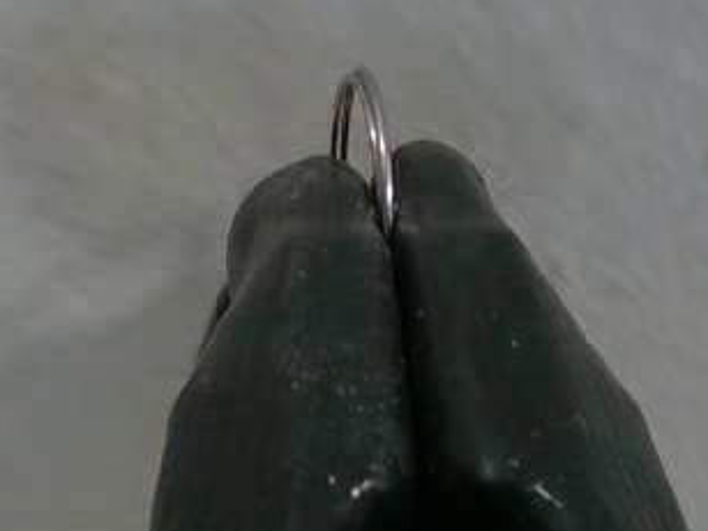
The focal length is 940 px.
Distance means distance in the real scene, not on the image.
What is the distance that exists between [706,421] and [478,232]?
62 millimetres

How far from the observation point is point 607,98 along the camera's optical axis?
0.107 m

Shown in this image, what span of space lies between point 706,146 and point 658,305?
0.022 m

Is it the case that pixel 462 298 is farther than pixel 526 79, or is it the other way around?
pixel 526 79

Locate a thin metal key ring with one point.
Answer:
(360,123)

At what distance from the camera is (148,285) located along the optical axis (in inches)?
4.87

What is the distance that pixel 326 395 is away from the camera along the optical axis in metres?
0.062

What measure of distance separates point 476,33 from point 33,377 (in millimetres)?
79

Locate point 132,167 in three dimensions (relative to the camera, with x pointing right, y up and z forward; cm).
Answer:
(-2.9, 1.3, 11.9)

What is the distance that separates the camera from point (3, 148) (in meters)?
0.122

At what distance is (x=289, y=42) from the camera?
108mm

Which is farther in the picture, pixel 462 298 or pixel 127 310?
pixel 127 310

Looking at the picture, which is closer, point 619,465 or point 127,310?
point 619,465

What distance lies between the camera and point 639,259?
0.117 meters

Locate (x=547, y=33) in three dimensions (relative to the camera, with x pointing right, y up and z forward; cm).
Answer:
(2.2, 2.7, 10.5)

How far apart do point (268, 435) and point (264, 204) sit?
4.4 cm

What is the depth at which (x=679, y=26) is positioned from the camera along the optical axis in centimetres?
10.2

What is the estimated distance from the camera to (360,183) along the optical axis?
10.2cm
